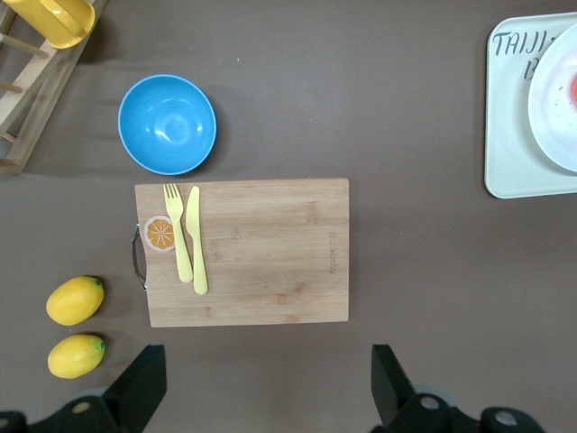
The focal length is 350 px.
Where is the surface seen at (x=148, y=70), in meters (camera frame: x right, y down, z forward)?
(-0.212, -0.222, 0.514)

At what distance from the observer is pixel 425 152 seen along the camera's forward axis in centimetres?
54.6

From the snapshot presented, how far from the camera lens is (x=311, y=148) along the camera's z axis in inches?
21.29

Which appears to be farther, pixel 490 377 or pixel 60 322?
pixel 490 377

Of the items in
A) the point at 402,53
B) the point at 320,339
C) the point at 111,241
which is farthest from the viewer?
the point at 320,339

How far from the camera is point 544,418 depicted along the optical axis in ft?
2.10

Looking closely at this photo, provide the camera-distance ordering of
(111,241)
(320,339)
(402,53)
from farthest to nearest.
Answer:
(320,339) > (111,241) > (402,53)

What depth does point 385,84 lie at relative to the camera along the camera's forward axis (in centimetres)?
52.5

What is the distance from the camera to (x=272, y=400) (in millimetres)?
622

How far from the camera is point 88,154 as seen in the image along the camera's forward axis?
1.755ft

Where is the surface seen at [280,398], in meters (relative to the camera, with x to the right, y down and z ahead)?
(-0.019, 0.318, 0.621)

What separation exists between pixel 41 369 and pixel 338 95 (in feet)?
2.23

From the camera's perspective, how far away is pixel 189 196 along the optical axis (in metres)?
0.54

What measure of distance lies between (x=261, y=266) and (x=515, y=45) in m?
0.51

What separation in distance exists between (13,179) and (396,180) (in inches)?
23.61

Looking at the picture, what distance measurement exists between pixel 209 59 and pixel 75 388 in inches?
23.63

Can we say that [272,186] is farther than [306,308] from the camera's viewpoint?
No

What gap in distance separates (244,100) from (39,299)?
1.552 feet

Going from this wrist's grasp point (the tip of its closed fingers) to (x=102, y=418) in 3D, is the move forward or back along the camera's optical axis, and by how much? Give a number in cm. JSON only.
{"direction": "back", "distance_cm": 6.6}

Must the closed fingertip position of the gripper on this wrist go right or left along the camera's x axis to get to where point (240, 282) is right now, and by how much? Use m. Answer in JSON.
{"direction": "left", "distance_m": 0.072}

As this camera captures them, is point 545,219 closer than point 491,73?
No

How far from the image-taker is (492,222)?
1.864 feet

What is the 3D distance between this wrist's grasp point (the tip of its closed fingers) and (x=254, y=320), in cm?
43.1

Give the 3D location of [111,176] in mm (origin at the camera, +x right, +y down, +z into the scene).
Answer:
(-281, -69, 542)

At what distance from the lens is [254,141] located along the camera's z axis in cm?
53.7

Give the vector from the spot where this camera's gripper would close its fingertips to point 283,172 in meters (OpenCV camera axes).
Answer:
(-0.002, -0.137, 0.383)

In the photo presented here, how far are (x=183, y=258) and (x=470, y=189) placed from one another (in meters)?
0.47
